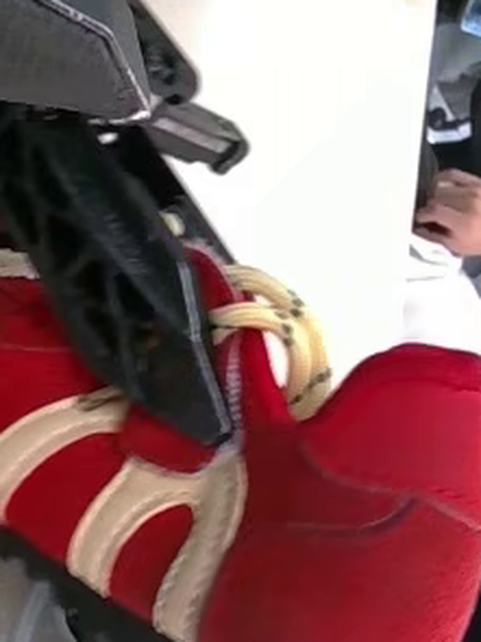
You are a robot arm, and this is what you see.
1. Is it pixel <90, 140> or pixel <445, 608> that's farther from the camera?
pixel <90, 140>
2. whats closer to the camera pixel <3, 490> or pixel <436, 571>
pixel <436, 571>
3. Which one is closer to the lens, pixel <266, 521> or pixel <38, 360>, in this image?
pixel <266, 521>
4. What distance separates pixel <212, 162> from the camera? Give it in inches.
9.4 inches
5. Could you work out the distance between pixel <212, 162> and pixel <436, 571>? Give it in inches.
5.7 inches
